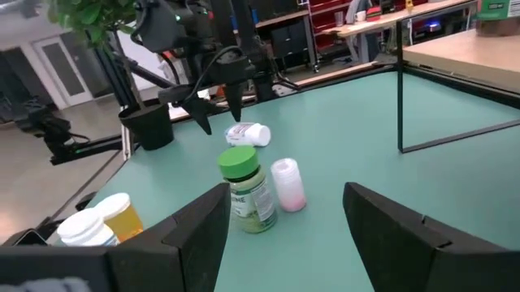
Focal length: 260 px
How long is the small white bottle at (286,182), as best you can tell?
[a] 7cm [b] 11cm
[a] 7cm
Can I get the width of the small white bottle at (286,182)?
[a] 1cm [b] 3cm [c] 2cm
[b] 3cm
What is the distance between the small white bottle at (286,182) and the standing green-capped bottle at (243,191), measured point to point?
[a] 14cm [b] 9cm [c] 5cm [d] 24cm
[c] 5cm
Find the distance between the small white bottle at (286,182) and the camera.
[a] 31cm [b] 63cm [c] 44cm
[a] 31cm
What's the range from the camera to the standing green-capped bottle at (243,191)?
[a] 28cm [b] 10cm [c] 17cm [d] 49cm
[a] 28cm
